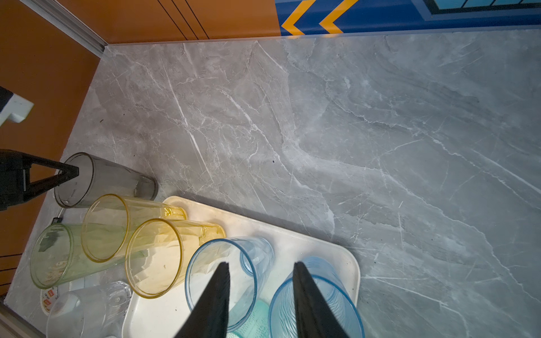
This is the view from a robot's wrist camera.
> If the robot picked up the tray at (156, 317), which horizontal direction would it need to carry it to reach the frosted blue tumbler at (282, 323)?
[A] left [B] right
B
> which direction in depth does the tray at (156, 317) travel to get to the frosted blue tumbler at (282, 323): farther from the camera or closer to it?
[A] farther [B] closer
B
